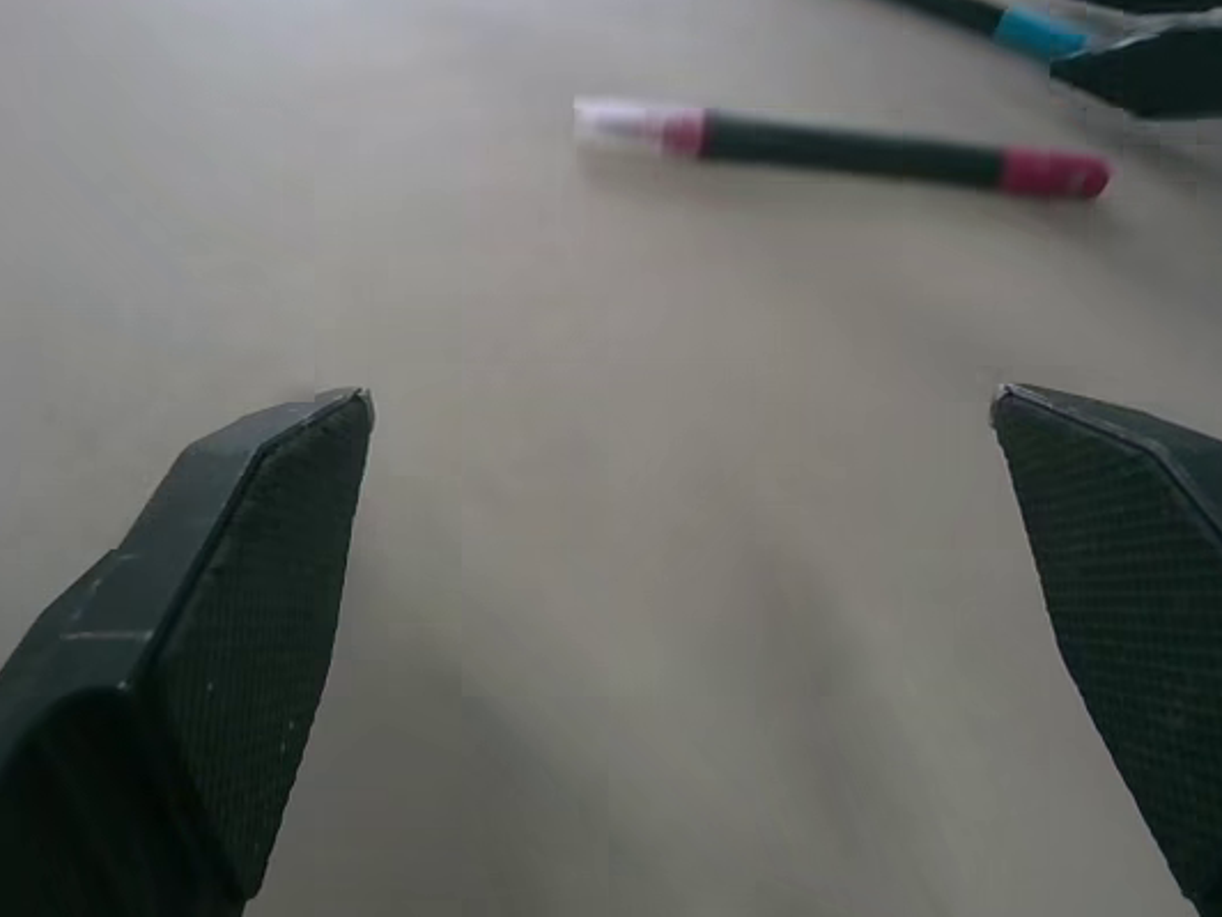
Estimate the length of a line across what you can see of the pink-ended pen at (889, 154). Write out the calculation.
True size ≈ 13.3 cm
Edges: (578, 119), (1107, 179)
Size in pixels = √((1107 − 578)² + (179 − 119)²) = 532 px
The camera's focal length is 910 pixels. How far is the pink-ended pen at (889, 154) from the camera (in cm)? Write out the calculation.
Depth = focal length × true size ÷ size in pixels = 910 × 13.3 ÷ 532 = 22.8 cm
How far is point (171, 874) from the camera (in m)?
0.06
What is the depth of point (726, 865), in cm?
10.8
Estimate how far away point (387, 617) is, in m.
0.12
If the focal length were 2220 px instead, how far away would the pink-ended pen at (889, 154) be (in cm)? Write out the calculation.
Depth = focal length × true size ÷ size in pixels = 2220 × 13.3 ÷ 532 = 55.5 cm
